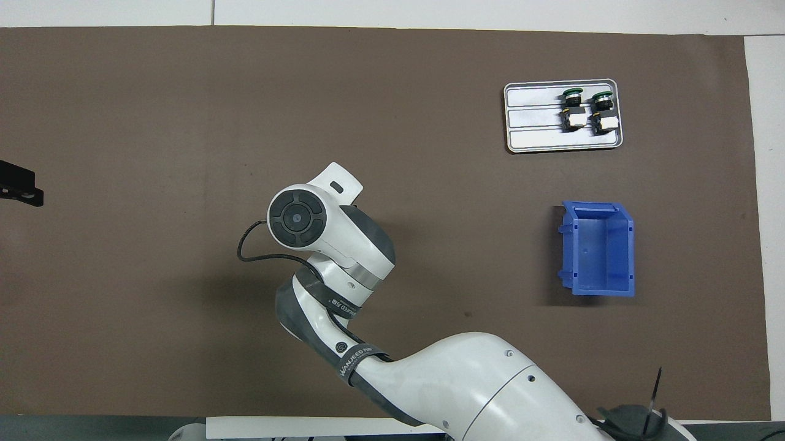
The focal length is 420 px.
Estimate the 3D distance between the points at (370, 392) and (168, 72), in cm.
78.8
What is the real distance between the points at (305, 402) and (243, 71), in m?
0.685
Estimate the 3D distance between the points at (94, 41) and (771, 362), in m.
1.527
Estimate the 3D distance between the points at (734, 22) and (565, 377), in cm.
82.7
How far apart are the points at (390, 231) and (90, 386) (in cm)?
65.5
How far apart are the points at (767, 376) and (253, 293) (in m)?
1.028
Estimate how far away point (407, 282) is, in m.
0.841
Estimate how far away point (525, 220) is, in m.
0.854
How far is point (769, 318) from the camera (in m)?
0.841
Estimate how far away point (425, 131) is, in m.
0.874
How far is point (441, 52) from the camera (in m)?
0.882
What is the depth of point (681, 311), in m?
0.842
